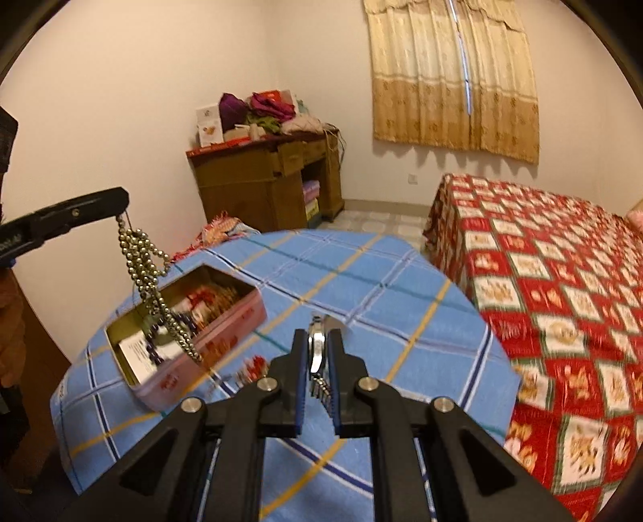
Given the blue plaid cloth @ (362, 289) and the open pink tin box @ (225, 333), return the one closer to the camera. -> The open pink tin box is nearer.
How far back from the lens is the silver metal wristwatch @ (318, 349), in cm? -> 11.0 centimeters or so.
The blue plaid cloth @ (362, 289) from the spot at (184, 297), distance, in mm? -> It's about 276 millimeters.
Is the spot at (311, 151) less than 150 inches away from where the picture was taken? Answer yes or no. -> yes
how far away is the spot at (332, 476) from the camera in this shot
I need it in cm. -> 14.1 centimeters from the camera.
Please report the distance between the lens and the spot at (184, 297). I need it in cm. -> It's 35.7 centimeters away.
